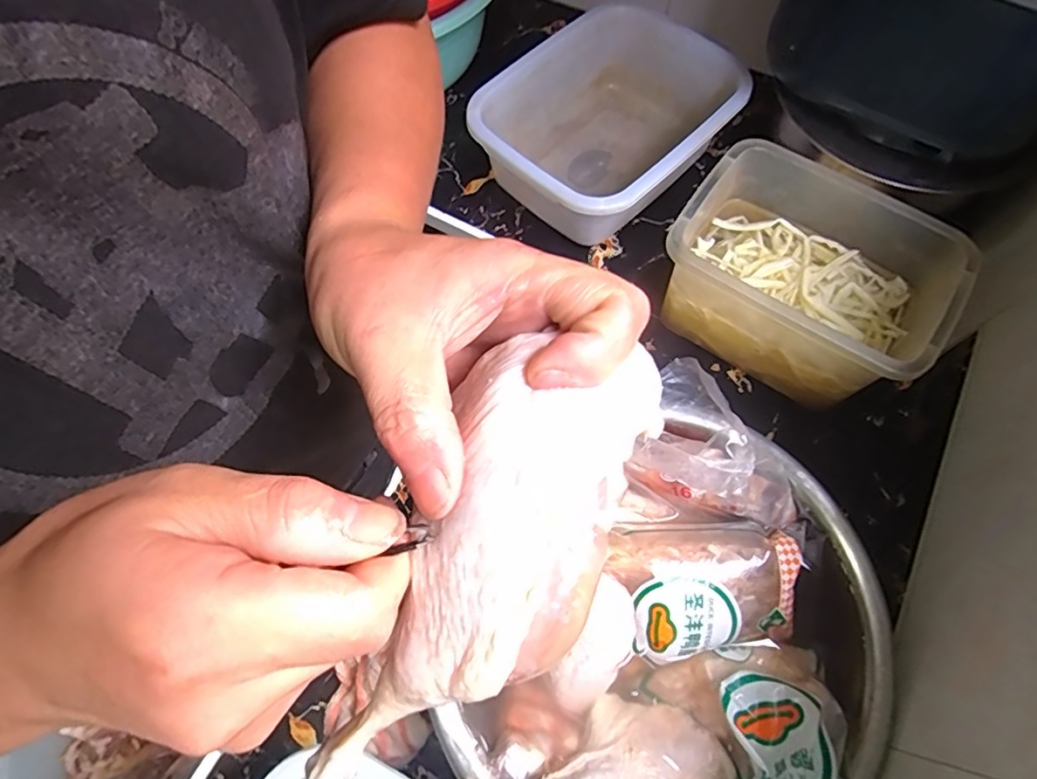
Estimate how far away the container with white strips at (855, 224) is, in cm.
57.0
